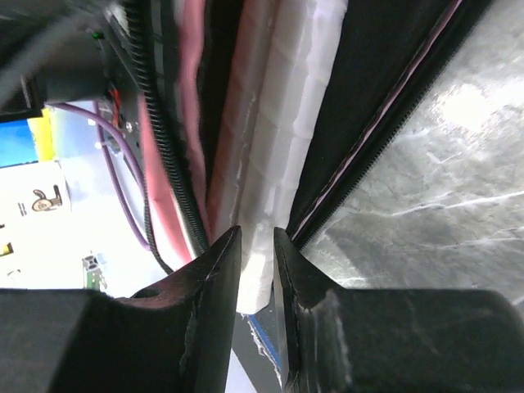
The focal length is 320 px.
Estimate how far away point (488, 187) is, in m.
0.107
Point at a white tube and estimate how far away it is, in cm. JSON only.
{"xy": [308, 24], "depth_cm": 12.2}
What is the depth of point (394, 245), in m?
0.139
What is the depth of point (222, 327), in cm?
11.1
